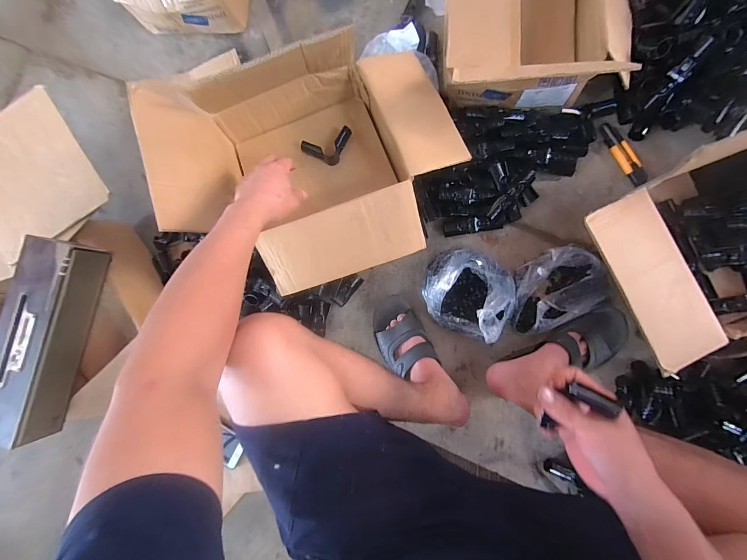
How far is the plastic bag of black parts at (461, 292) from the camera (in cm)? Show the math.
Endpoints: (424, 276), (513, 309)
Physical size ≈ 18.9 cm
Apparent size = sqrt((513 - 424)^2 + (309 - 276)^2) = 95 px
Focal length ≈ 320 px
Distance from the camera = focal length * physical size / apparent size = 320 * 18.9 / 95 = 63.7 cm
